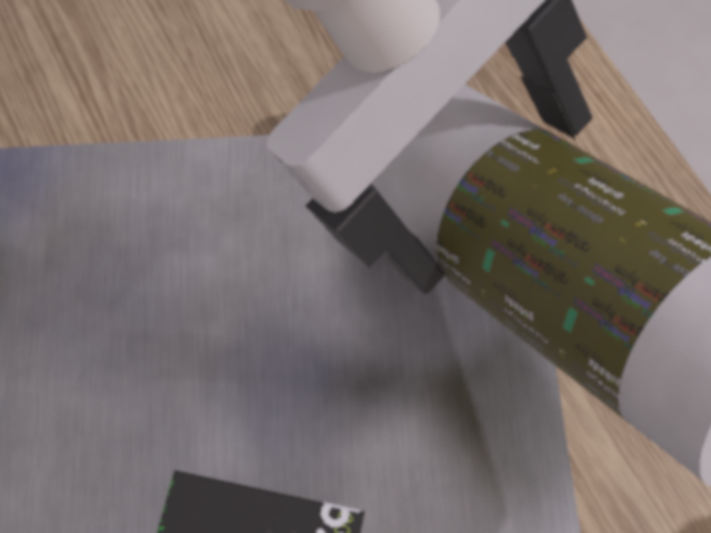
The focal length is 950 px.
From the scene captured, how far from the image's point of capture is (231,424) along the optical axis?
523mm

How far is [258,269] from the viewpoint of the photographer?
55.9cm

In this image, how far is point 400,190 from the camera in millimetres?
459

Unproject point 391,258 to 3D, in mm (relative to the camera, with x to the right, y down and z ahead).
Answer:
(16, -4, 422)

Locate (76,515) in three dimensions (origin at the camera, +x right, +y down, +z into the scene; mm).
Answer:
(-149, 133, 502)

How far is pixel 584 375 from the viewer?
388mm

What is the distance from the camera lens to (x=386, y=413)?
0.527 meters

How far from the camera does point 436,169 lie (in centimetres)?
44.3

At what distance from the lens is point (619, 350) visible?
0.365 metres

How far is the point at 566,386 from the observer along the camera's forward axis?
53.7cm

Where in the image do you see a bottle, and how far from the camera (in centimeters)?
[622, 286], 36.7 centimeters
